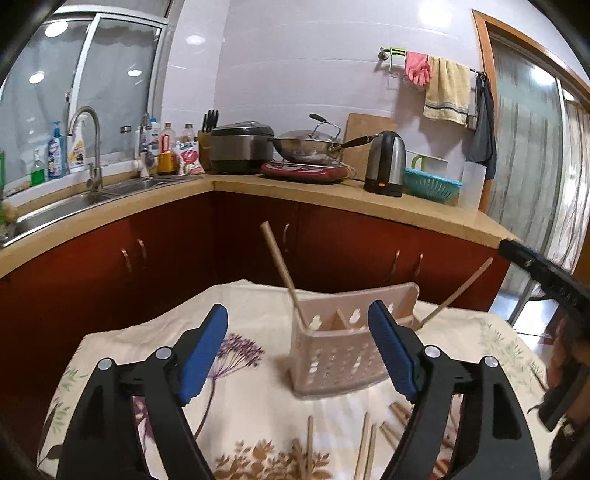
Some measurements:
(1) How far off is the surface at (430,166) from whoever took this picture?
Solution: 80 cm
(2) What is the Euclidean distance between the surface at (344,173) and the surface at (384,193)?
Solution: 26 cm
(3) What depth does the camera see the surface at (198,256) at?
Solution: 82 cm
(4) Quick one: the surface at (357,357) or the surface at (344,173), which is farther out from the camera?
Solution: the surface at (344,173)
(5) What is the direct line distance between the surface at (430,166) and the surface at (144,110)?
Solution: 159 cm
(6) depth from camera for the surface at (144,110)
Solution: 96 cm
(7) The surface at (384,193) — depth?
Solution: 72 cm
